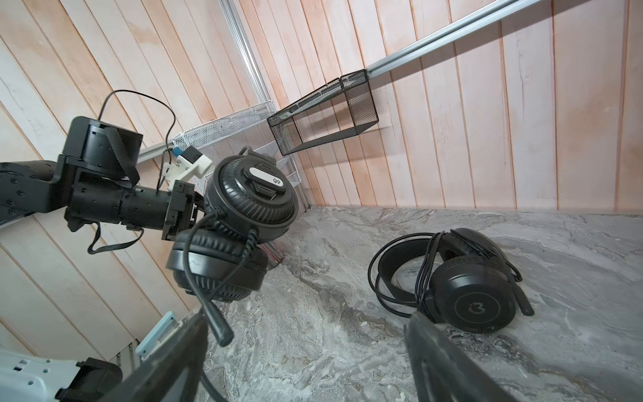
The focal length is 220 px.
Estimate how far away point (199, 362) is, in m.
0.079
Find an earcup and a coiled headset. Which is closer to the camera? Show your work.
Earcup: pixel (470, 286), depth ≈ 28.9 cm
Coiled headset: pixel (217, 261), depth ≈ 20.2 cm
Comparison: 20.2 < 28.9
Closer to the camera: coiled headset
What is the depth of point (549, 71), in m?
0.405
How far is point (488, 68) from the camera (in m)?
0.456
